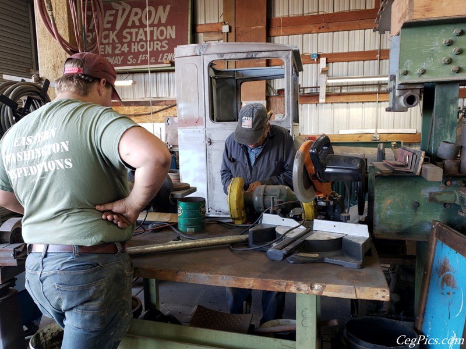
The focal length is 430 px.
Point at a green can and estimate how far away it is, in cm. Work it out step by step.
Pixel: (191, 214)
Opposite edges: (190, 233), (193, 196)
Apparent span = sqrt((193 - 190)^2 + (233 - 196)^2) = 37 px
Actual span ≈ 18.1 cm
Distance = focal length * actual span / apparent span = 430 * 18.1 / 37 = 210.4 cm
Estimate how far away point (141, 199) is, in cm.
152.3
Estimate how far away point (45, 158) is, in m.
1.461
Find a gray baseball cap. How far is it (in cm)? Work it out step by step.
Pixel: (251, 124)
Opposite edges: (243, 143), (260, 103)
Apparent span = sqrt((260 - 243)^2 + (143 - 103)^2) = 43 px
Actual span ≈ 26.0 cm
Distance = focal length * actual span / apparent span = 430 * 26.0 / 43 = 260.0 cm
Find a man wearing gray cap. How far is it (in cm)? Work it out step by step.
Pixel: (257, 169)
Opposite edges: (257, 103), (260, 323)
Apparent span = sqrt((260 - 257)^2 + (323 - 103)^2) = 220 px
Actual span ≈ 136.7 cm
Distance = focal length * actual span / apparent span = 430 * 136.7 / 220 = 267.2 cm
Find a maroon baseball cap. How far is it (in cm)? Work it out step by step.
Pixel: (94, 69)
Opposite edges: (70, 56), (120, 98)
Apparent span = sqrt((120 - 70)^2 + (98 - 56)^2) = 65 px
Actual span ≈ 24.4 cm
Distance = focal length * actual span / apparent span = 430 * 24.4 / 65 = 161.4 cm
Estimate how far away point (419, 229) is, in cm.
191.1
